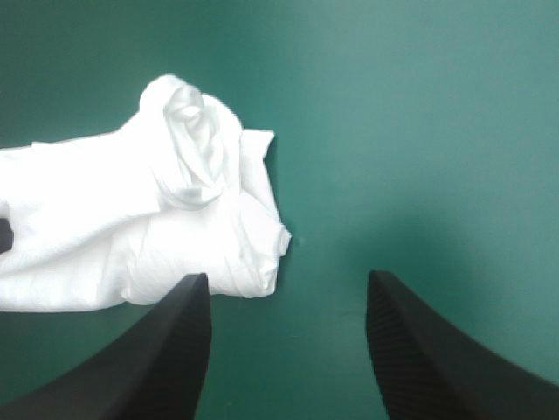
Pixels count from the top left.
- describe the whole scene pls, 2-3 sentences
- A crumpled, partly folded white cloth lies on a plain dark green surface, toward the left of the view. Two dark, blurry gripper fingers reach in from the bottom edge. A small part of something black shows at the left edge, by the cloth.
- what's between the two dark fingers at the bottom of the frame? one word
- Nothing
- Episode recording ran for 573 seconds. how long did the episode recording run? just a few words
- 573 seconds
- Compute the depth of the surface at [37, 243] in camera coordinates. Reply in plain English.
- Depth: 30.2 centimeters.
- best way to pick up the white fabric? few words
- Pinch a raised fold gently
